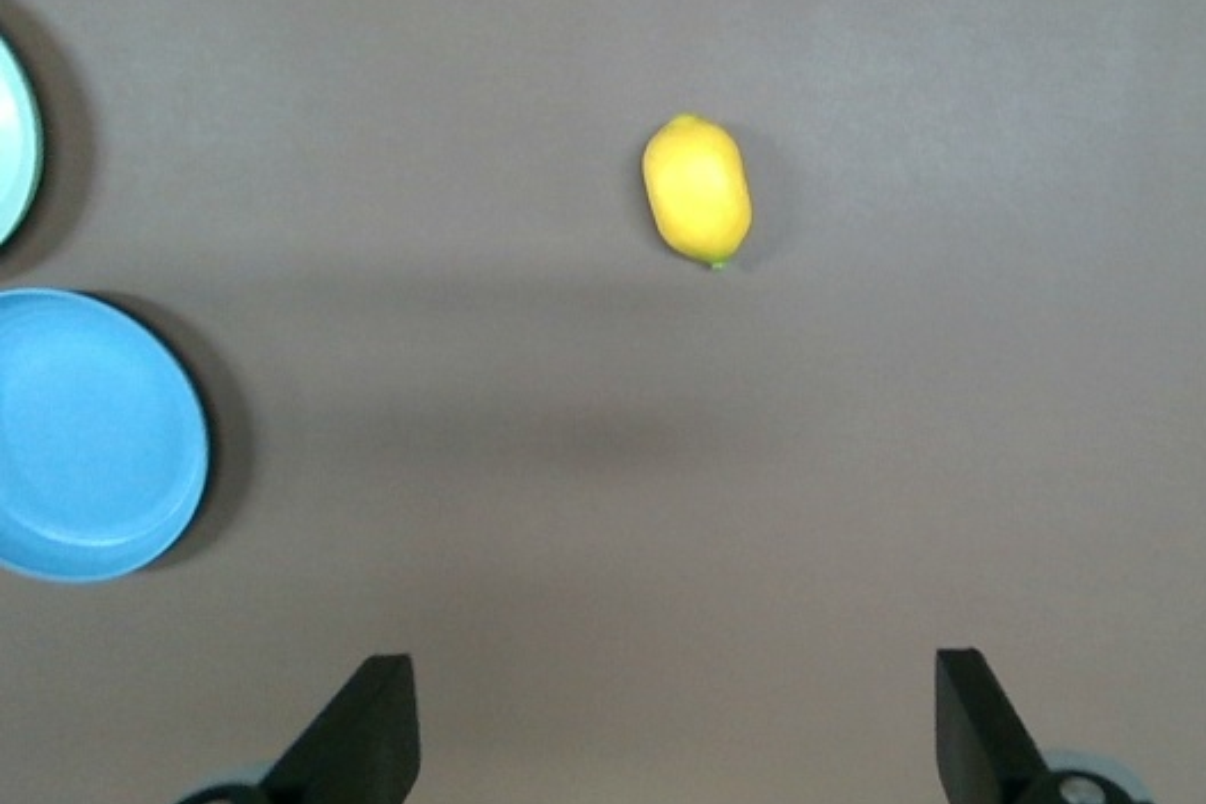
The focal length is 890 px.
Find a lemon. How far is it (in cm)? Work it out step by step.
Position in the image: (697, 190)
Opposite edges: (681, 117), (715, 269)
Size in the image = √((715 − 681)² + (269 − 117)²) = 156 px
Actual size ≈ 9.2 cm
Depth = focal length × actual size ÷ size in the image = 890 × 9.2 ÷ 156 = 52.5 cm
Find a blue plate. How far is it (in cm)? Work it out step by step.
Position in the image: (103, 428)
Opposite edges: (103, 304), (103, 579)
Size in the image = 579 − 304 = 275 px
Actual size ≈ 19.0 cm
Depth = focal length × actual size ÷ size in the image = 890 × 19.0 ÷ 275 = 61.5 cm
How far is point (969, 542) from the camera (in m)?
0.599
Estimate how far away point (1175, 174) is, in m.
0.550
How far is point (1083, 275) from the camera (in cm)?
56.4
